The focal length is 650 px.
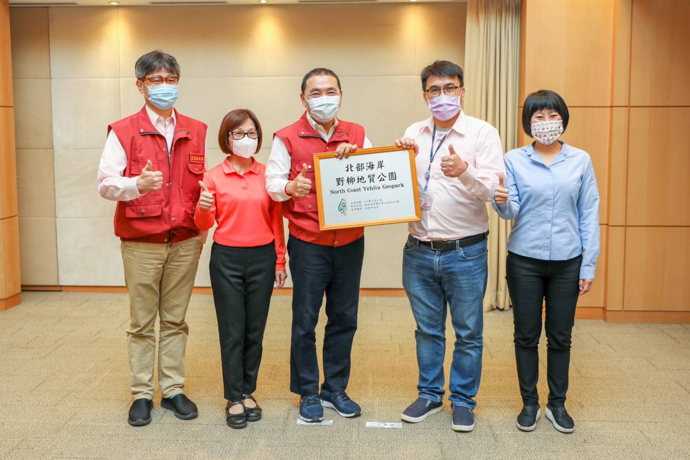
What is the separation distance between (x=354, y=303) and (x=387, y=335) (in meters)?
1.61

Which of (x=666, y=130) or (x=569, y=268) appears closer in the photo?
(x=569, y=268)

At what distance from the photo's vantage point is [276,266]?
329cm

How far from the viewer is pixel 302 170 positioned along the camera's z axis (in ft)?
9.74

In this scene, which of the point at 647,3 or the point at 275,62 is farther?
the point at 275,62

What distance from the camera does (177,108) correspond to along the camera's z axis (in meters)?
5.81

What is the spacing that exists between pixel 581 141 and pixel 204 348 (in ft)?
10.6

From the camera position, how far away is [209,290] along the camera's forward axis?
6047 mm

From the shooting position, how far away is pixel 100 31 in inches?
228

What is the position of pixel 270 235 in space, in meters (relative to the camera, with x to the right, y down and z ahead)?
(-0.36, 0.03, 3.18)

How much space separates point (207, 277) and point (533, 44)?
3.47 metres

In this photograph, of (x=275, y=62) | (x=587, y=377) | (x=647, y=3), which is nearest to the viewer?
(x=587, y=377)

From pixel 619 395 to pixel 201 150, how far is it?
2.62 metres

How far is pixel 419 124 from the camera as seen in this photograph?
10.4 feet

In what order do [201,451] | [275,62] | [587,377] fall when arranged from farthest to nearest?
[275,62], [587,377], [201,451]

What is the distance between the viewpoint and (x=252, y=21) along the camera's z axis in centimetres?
575

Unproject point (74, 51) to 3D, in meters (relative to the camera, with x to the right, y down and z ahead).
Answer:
(-2.44, -1.61, 5.84)

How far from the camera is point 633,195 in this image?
504 centimetres

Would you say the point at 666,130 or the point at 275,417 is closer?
the point at 275,417

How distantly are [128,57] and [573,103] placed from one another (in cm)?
385

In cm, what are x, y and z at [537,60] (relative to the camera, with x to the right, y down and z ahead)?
(149, -131, 503)

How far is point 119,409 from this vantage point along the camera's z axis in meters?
3.40

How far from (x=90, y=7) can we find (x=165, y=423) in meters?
4.16
